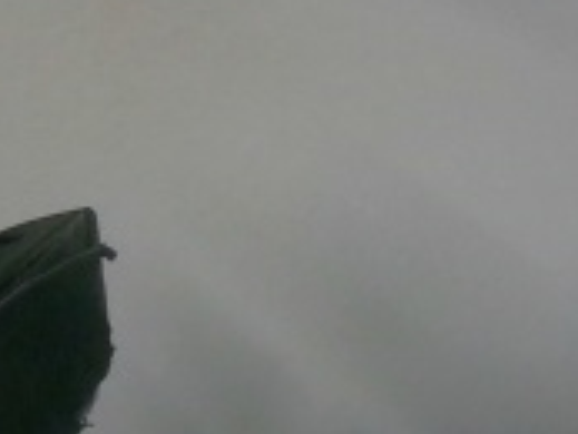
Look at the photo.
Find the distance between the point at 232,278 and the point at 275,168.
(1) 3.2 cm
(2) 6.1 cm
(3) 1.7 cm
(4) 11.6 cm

1

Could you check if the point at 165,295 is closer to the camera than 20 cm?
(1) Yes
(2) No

1

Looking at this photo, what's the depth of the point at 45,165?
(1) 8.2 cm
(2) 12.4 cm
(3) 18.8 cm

3

